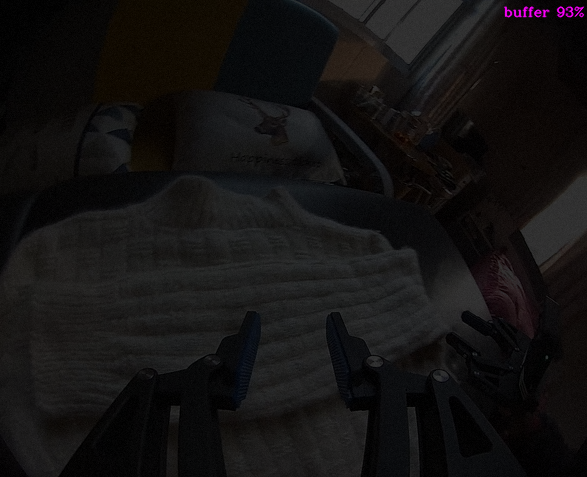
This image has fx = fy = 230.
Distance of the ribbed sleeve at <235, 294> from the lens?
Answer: 0.156 m
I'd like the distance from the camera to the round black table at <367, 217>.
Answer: 0.343 m
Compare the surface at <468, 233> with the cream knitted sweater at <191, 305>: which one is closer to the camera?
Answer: The cream knitted sweater at <191, 305>
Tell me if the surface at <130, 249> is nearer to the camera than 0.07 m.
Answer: Nope
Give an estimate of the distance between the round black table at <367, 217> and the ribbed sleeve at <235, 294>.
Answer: 0.262 m
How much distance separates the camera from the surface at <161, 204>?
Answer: 0.151 m
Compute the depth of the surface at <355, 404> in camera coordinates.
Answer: 0.062 m
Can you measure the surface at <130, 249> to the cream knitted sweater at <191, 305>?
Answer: 0.060 m
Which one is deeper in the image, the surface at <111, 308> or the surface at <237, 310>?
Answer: The surface at <237, 310>
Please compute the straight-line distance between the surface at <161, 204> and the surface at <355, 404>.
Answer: 0.177 m
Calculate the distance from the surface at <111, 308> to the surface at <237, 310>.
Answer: 0.088 m
